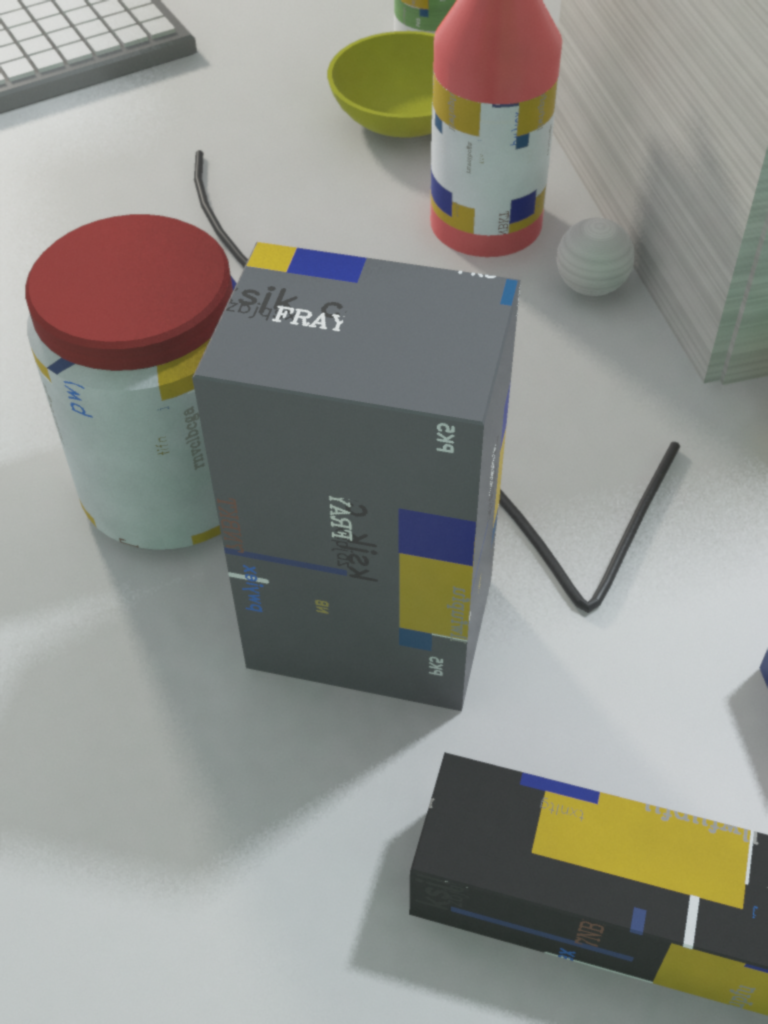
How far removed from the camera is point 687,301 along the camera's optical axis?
60.4cm

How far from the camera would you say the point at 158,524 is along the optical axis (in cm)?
52.3

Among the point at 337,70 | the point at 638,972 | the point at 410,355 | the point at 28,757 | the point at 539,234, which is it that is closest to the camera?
the point at 410,355

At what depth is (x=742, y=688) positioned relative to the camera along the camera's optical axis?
49.7 cm

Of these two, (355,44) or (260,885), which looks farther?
(355,44)

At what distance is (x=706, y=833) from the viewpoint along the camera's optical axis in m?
0.415

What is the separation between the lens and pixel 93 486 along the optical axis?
515mm

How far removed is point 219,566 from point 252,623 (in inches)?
2.69

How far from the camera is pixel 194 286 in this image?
0.467 metres

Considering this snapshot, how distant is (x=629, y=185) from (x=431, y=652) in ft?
1.015

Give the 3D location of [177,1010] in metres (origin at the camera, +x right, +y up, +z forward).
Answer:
(-0.071, -0.171, 0.419)

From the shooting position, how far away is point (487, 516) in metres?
0.440

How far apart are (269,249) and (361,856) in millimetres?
222

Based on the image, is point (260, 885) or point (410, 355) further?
point (260, 885)

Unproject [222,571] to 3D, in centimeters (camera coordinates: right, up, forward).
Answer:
(-7.1, -2.6, 53.6)

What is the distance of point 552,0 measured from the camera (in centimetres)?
83.8

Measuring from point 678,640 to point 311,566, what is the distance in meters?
0.170
